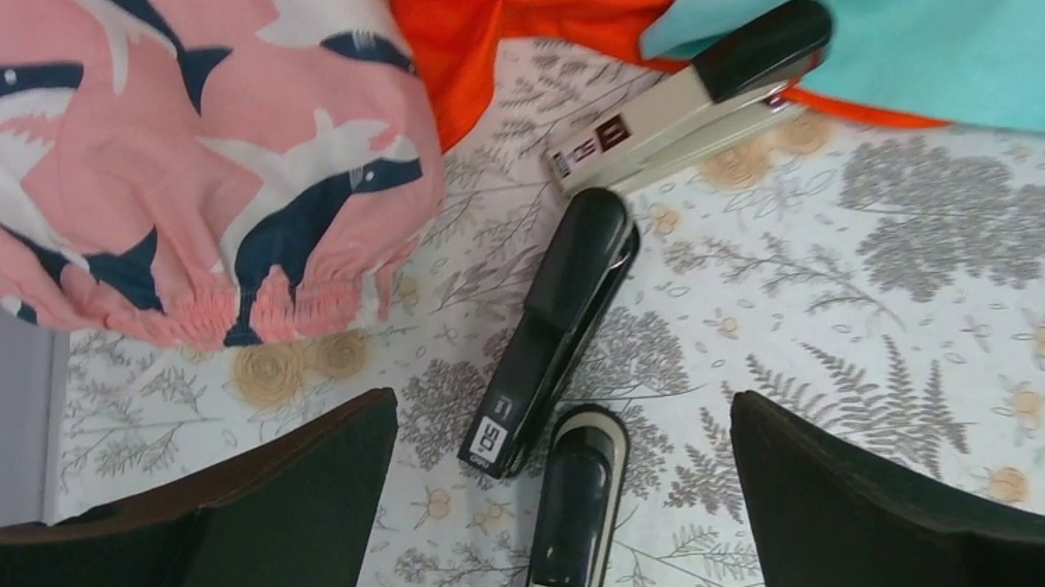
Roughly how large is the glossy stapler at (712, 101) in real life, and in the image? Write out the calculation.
True span ≈ 13.9 cm
Opposite edges: (561, 188), (830, 35)
Span in pixels = √((830 − 561)² + (188 − 35)²) = 309 px
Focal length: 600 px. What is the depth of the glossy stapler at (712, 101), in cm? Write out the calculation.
Depth = focal length × true span ÷ span in pixels = 600 × 13.9 ÷ 309 = 27.0 cm
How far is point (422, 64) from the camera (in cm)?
32.7
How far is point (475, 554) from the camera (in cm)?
31.3
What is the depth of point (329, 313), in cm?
29.4
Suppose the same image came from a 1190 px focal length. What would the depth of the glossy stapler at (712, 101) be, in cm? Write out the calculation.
Depth = focal length × true span ÷ span in pixels = 1190 × 13.9 ÷ 309 = 53.5 cm
